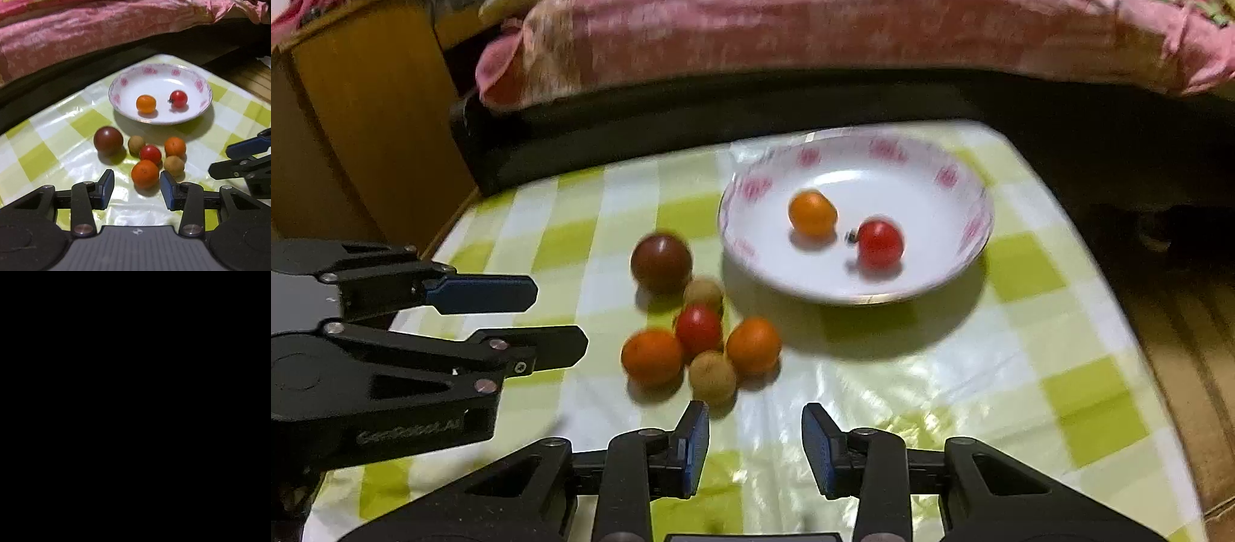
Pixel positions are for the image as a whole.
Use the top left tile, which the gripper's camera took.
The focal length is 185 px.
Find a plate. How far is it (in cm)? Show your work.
Pixel: (200, 85)
Endpoints: (108, 94), (212, 94)
Apparent size = 212 − 108 = 104 px
Physical size ≈ 18.3 cm
Depth = focal length × physical size ÷ apparent size = 185 × 18.3 ÷ 104 = 32.6 cm
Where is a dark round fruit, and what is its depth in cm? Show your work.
Pixel: (108, 141)
Endpoints: (101, 127), (115, 154)
Apparent size = √((115 − 101)² + (154 − 127)²) = 30 px
Physical size ≈ 4.2 cm
Depth = focal length × physical size ÷ apparent size = 185 × 4.2 ÷ 30 = 25.9 cm
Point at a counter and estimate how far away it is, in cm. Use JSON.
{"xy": [56, 147], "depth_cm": 27.6}
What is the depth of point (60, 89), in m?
0.34
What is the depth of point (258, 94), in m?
0.79
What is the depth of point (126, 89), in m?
0.35
